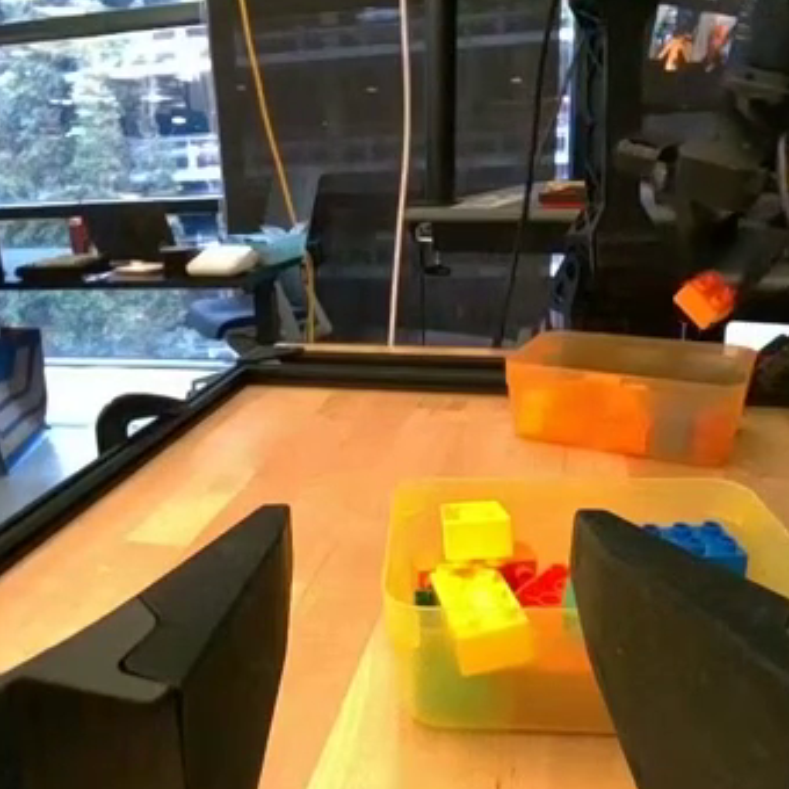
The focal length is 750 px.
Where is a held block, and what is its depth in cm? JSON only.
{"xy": [706, 300], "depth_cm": 53.5}
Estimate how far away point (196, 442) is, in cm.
67.2
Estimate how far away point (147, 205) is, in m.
2.497
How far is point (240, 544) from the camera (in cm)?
9.0
